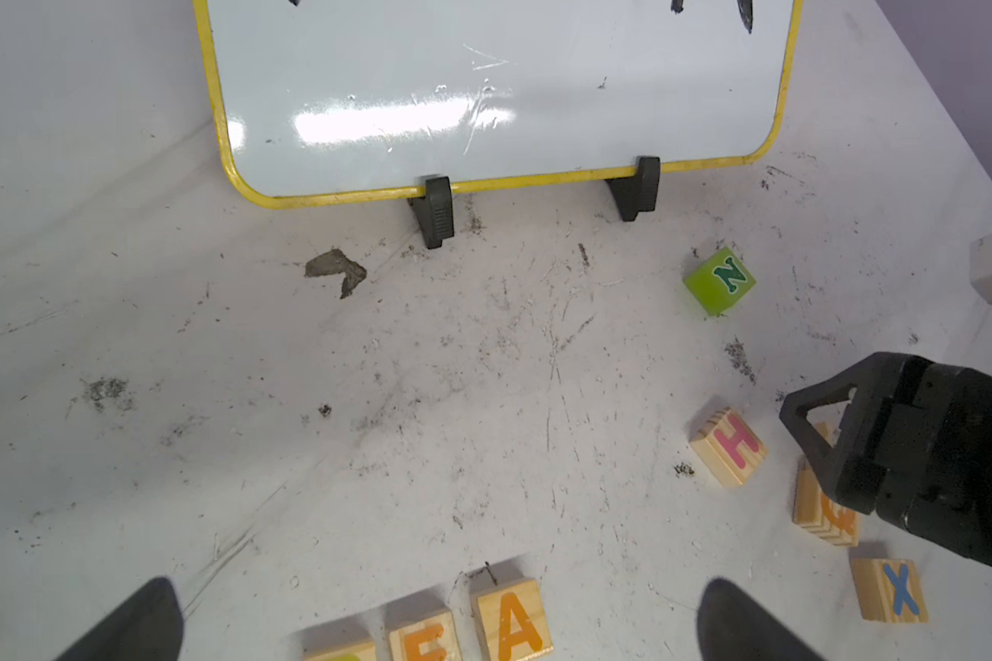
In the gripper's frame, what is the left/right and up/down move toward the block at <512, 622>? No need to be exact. 3 cm right / 13 cm down
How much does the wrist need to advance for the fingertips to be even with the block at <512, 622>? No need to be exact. approximately 9 cm
